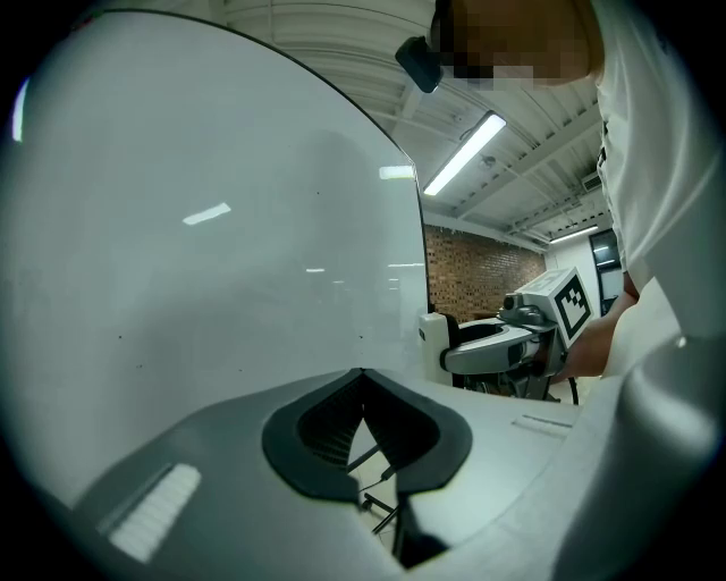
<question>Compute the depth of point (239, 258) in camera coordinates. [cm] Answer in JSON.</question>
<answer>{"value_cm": 16}</answer>
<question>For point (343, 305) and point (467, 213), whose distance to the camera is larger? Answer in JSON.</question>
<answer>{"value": "point (467, 213)"}</answer>
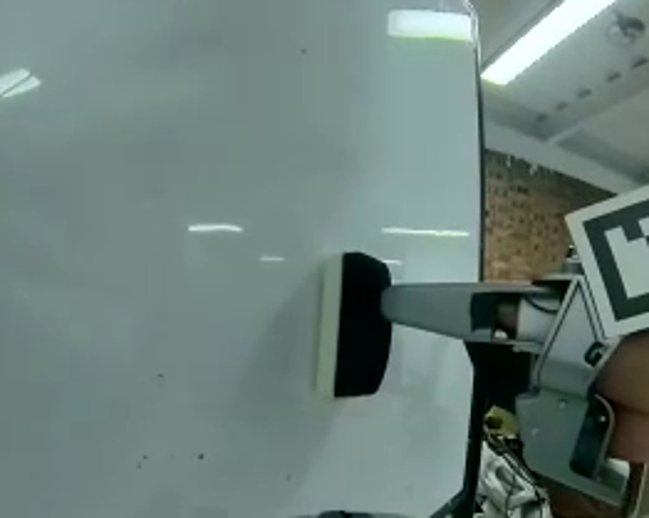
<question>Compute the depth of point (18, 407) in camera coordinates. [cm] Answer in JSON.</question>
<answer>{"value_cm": 13}</answer>
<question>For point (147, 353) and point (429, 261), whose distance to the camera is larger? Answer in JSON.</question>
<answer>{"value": "point (429, 261)"}</answer>
